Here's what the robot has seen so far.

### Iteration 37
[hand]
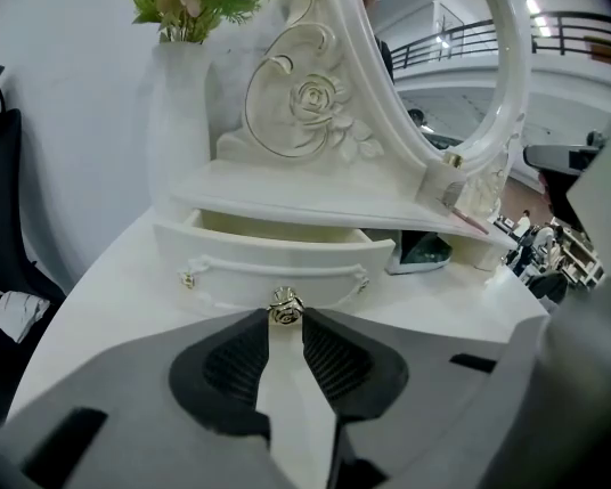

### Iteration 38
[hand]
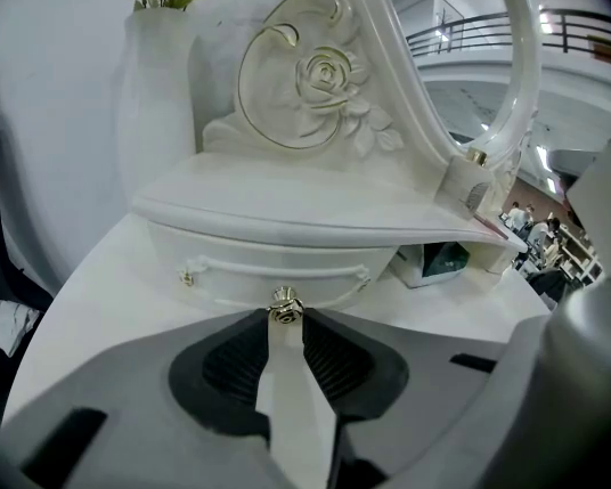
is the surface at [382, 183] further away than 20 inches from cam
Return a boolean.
false

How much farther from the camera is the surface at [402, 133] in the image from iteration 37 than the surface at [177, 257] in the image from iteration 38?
4.6 inches

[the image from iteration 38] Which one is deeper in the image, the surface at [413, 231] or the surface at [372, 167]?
the surface at [372, 167]

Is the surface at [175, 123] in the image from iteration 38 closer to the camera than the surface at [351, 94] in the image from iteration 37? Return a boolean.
true

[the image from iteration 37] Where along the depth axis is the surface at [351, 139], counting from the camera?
9.0 inches

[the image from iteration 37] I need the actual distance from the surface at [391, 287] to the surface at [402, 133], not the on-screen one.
9.0 inches

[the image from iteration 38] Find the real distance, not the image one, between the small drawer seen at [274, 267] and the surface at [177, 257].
2.7 inches

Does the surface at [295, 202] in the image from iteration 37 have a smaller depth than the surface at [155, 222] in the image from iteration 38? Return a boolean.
false

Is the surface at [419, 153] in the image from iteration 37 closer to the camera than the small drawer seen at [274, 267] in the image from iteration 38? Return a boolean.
false

